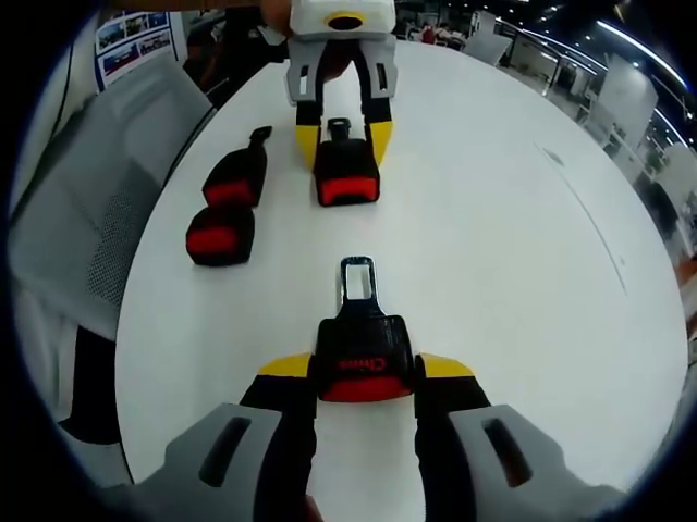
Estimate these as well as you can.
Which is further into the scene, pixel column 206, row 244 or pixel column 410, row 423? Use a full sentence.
Between pixel column 206, row 244 and pixel column 410, row 423, the more distant from the lens is pixel column 206, row 244.

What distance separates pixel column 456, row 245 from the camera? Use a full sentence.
In camera coordinates, pixel column 456, row 245 has a depth of 17.7 cm.

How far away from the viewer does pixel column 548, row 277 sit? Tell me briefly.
Pixel column 548, row 277 is at a depth of 16.2 cm.

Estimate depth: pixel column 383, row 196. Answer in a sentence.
The distance between the camera and pixel column 383, row 196 comes out to 20.2 cm.

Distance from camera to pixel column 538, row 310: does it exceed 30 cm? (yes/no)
no

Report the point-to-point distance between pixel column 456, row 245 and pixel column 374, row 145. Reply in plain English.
Straight-line distance, pixel column 456, row 245 to pixel column 374, row 145: 11.1 cm.

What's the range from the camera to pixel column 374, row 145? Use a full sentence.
From the lens, pixel column 374, row 145 is about 18.5 cm away.

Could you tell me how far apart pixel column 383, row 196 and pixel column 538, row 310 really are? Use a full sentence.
From pixel column 383, row 196 to pixel column 538, row 310 it is 17.2 cm.

